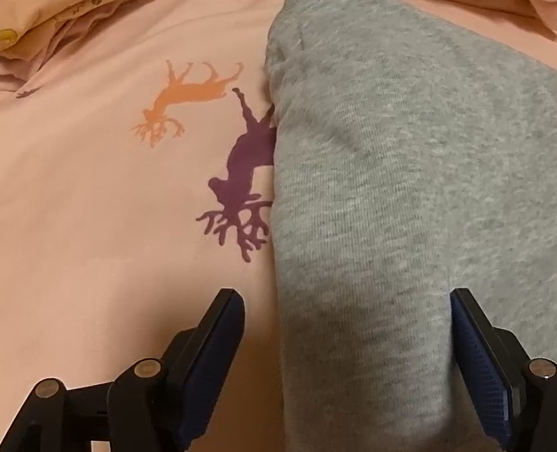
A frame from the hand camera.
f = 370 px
Operator: What is the true 3D distance from pixel (x=135, y=352) to pixel (x=104, y=65)?
Robot: 19.4 cm
Operator: Judging by depth only, is pixel (x=104, y=65) nearer to the viewer than pixel (x=215, y=356)?
Robot: no
Operator: Depth to pixel (x=411, y=383), please.
Robot: 9.2 cm
Operator: Along the viewing direction, how far away is pixel (x=216, y=117)?
Robot: 21.0 cm
Operator: I wonder if pixel (x=413, y=216) is further away from the camera than pixel (x=504, y=399).
Robot: yes
Operator: Pixel (x=135, y=352): more than 9 cm from the lens or not?
Robot: yes
Operator: How far is pixel (x=215, y=356) to pixel (x=413, y=216)?
Robot: 7.2 cm
